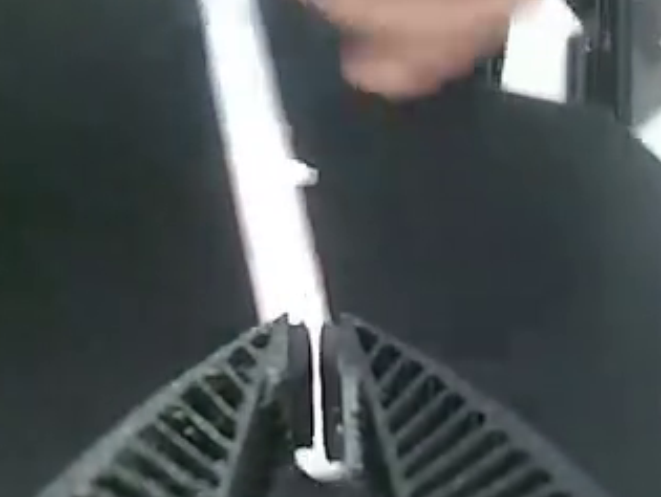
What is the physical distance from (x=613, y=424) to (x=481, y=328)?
3.6cm

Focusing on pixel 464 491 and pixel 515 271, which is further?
pixel 515 271

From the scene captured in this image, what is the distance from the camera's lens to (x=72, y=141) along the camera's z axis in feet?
0.639

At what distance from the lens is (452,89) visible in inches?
9.09

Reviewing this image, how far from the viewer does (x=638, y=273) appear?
227 millimetres

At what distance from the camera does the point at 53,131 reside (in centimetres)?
19.5

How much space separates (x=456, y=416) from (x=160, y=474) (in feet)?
0.110

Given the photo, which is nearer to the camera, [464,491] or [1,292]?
[464,491]

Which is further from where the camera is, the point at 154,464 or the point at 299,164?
the point at 299,164

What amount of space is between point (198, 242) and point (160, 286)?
0.012 m

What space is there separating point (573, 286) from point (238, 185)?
0.267ft

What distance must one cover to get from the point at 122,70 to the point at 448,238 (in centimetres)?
8.0

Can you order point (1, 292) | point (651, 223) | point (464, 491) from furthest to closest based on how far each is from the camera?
point (651, 223) > point (1, 292) > point (464, 491)

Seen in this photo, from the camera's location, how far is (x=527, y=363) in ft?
0.680

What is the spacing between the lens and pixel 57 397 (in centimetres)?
17.4

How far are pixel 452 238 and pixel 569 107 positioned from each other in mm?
55

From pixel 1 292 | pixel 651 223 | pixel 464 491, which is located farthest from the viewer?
pixel 651 223

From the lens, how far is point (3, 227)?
18.4 centimetres

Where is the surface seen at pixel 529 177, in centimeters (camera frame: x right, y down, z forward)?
(4.8, -1.7, 22.8)

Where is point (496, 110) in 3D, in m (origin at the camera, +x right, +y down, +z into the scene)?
(0.041, -0.034, 0.233)

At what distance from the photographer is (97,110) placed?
0.199 m

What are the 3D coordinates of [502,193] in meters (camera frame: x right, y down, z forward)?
(0.041, -0.013, 0.223)

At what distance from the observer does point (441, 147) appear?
223 millimetres
